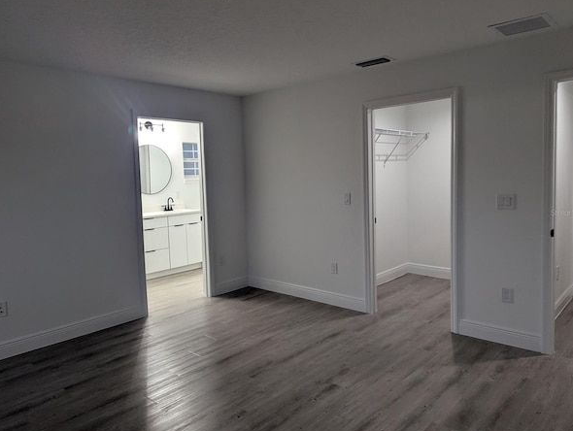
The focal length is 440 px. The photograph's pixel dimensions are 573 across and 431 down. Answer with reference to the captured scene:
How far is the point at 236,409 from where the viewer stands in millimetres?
2625

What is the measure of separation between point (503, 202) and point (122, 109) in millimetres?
3399

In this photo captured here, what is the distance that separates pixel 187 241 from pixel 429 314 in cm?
350

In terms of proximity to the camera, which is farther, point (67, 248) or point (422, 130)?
point (422, 130)

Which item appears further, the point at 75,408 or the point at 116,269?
the point at 116,269

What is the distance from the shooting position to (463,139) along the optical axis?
11.6 ft

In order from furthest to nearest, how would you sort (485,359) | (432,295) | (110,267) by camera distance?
(432,295), (110,267), (485,359)

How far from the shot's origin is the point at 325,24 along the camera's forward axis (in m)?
2.73

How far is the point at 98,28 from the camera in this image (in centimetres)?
263

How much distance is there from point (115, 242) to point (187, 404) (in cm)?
194

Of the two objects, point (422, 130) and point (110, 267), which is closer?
point (110, 267)

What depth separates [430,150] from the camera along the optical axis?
5.47 meters

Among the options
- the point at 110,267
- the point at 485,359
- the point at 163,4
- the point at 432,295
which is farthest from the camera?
the point at 432,295

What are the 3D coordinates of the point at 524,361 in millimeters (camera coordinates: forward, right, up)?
(3181, 1714, -1051)

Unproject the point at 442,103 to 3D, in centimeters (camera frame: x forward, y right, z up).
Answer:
(532, 189, 136)

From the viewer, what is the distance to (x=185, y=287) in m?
5.47

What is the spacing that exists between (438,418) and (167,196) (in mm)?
5071

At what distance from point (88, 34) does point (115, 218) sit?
1.81 metres

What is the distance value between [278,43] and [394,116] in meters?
2.69

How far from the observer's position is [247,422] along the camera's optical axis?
248 centimetres

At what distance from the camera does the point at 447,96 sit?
3.58m

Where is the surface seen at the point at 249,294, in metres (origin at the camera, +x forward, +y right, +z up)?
(5.08, -0.44, -0.92)

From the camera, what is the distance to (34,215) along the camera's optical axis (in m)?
3.53
